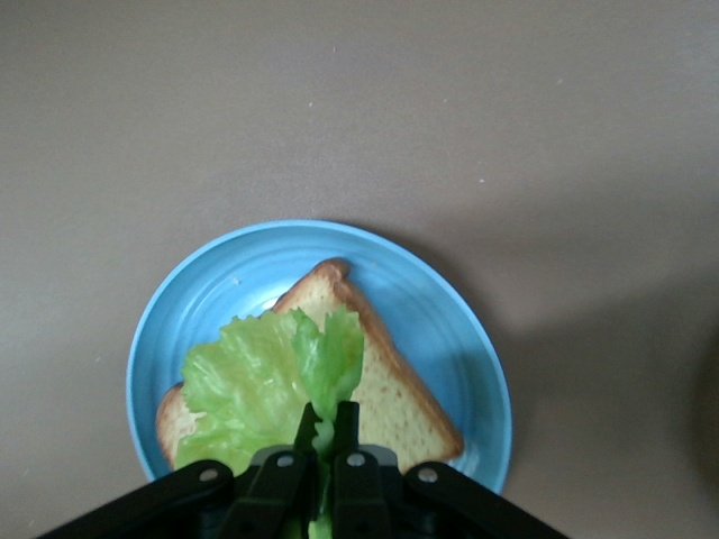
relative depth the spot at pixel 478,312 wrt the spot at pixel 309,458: 10.0 centimetres
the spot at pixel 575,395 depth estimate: 21.9 centimetres
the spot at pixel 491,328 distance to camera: 22.3 centimetres
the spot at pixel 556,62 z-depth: 20.0 centimetres
